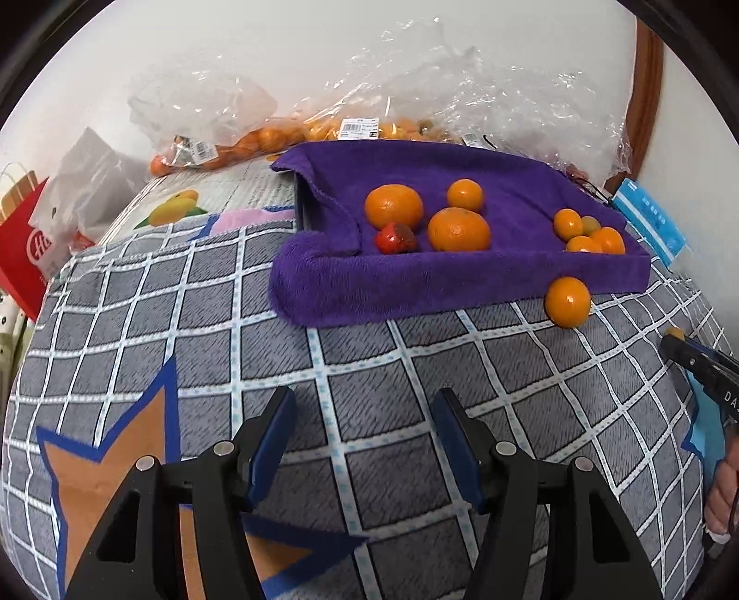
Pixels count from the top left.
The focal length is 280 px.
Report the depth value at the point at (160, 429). I'd estimate 10.1 cm.
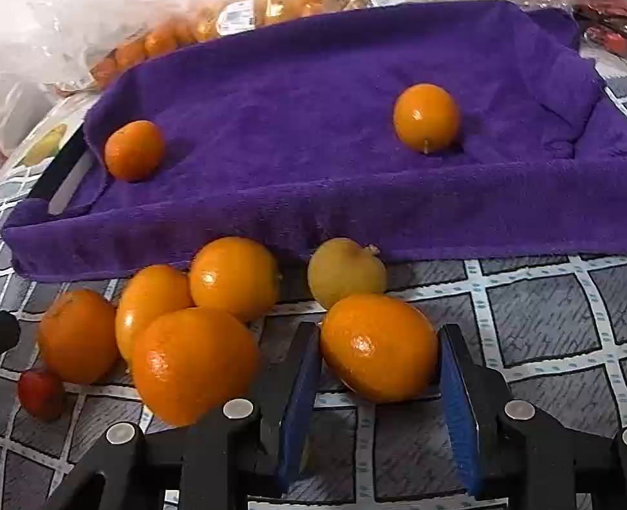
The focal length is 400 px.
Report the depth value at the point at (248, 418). I'd estimate 7.8 cm.
